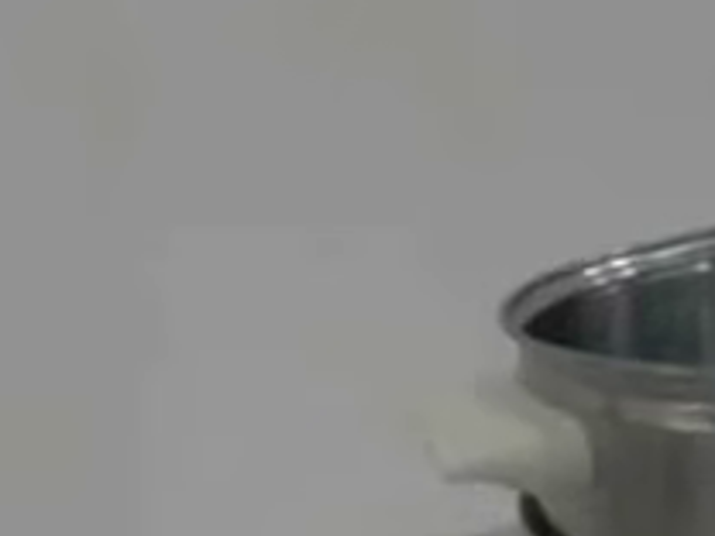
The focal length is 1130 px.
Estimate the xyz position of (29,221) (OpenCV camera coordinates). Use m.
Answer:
(-0.215, -0.031, 0.721)

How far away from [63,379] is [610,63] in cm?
40.0

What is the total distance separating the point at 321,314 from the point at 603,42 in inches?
9.48

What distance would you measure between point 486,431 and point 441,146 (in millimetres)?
374

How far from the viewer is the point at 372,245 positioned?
0.73m

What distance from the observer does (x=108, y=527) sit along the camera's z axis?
0.74 metres

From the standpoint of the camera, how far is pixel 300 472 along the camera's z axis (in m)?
0.74

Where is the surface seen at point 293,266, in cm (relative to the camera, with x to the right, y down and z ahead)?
(-4.3, -0.1, 73.0)

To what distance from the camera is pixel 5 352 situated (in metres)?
0.73

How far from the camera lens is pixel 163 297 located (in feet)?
2.39

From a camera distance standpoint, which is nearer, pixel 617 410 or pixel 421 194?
pixel 617 410

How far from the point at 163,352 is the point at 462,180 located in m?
0.22

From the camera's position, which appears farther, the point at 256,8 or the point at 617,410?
the point at 256,8

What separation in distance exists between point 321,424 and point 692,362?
0.30m

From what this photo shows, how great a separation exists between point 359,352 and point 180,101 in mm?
197

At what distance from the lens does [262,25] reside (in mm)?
717

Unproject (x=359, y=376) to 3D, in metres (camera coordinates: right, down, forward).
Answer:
(-0.001, 0.070, 0.737)

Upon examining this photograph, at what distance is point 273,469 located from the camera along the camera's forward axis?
74.0 cm

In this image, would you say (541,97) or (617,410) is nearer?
(617,410)

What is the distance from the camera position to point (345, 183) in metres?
0.73

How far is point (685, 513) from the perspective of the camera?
323mm
